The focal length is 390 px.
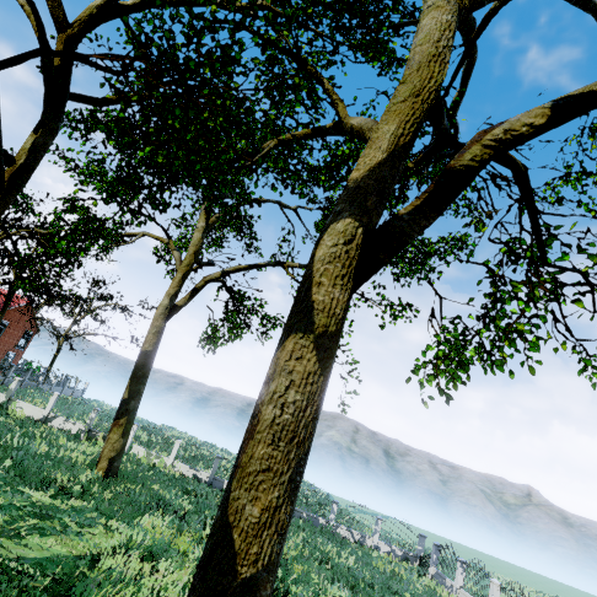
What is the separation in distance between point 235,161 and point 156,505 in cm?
1628

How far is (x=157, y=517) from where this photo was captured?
58.5 feet

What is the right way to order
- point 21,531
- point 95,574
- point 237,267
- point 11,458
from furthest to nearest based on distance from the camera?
point 237,267 → point 11,458 → point 21,531 → point 95,574

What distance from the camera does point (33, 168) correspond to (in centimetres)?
956

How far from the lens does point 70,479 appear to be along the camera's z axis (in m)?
18.4

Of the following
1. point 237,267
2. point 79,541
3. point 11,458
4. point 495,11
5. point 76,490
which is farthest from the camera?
point 237,267

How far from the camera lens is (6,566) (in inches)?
390

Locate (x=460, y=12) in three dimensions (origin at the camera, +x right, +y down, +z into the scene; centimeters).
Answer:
(287, -511, 675)

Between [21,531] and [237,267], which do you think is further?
[237,267]

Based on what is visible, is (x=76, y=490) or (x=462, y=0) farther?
(x=76, y=490)

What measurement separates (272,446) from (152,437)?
3936 centimetres

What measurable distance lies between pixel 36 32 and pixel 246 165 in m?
7.19

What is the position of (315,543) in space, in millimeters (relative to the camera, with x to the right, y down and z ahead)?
(856, 13879, 23921)

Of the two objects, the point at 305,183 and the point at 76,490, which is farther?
the point at 76,490

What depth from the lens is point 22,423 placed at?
26.5 meters

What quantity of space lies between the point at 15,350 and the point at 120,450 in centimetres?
3907

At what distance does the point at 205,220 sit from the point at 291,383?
74.7 ft

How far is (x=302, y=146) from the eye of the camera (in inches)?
382

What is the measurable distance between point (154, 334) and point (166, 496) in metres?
8.56

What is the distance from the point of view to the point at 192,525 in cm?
1799

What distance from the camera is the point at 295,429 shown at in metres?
4.55

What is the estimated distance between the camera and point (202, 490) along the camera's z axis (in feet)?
86.9

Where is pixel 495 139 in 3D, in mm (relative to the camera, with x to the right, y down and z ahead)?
(2691, -2204, 5374)
